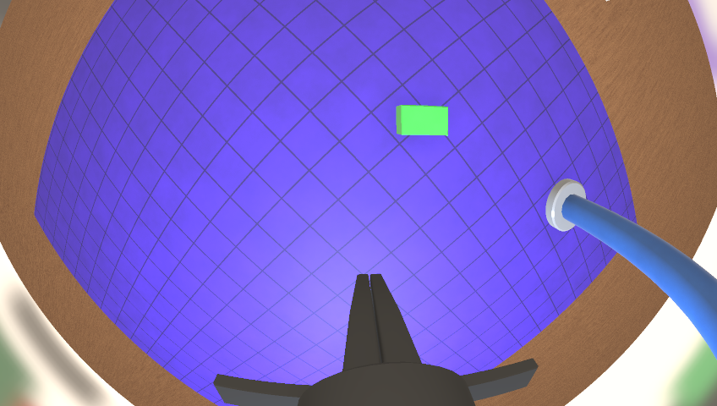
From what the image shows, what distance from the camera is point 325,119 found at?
0.33 meters

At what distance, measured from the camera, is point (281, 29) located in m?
0.29

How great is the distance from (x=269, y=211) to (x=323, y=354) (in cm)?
28.9

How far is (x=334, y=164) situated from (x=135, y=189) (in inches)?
13.51

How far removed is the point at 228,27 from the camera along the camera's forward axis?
0.946ft

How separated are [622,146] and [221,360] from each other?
2.45 meters

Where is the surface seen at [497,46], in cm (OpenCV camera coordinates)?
(19.9, -22.4, 30.7)

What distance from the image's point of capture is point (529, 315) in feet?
1.47

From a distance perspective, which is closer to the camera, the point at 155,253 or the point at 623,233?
the point at 623,233

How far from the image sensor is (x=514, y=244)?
396 mm

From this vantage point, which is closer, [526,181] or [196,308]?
[526,181]

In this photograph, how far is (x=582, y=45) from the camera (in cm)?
106.8

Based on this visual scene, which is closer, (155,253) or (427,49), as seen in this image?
(427,49)

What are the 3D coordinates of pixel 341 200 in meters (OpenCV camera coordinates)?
(-0.023, -0.004, 0.365)

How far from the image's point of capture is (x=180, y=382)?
1755mm

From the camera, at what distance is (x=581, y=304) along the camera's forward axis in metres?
1.64

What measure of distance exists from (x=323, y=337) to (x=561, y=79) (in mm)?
597

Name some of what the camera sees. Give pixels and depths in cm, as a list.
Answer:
- block (422, 120): 30.1 cm
